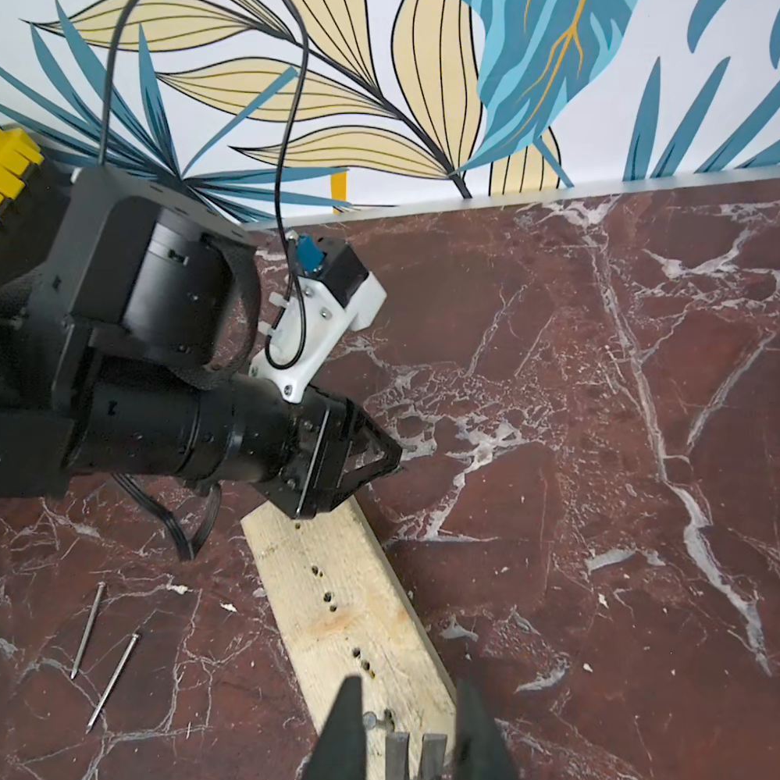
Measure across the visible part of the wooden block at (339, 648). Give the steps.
Physical size ≈ 8.4 cm
Endpoints: (295, 672), (413, 610)
Size in the image = √((413 − 295)² + (672 − 610)²) = 133 px
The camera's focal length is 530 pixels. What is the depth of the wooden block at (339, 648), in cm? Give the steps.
Depth = focal length × physical size / size in the image = 530 × 8.4 / 133 = 33.5 cm
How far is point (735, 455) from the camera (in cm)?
37.0
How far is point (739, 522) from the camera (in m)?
0.348
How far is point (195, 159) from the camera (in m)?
0.632
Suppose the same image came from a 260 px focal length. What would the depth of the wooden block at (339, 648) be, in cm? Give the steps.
Depth = focal length × physical size / size in the image = 260 × 8.4 / 133 = 16.4 cm
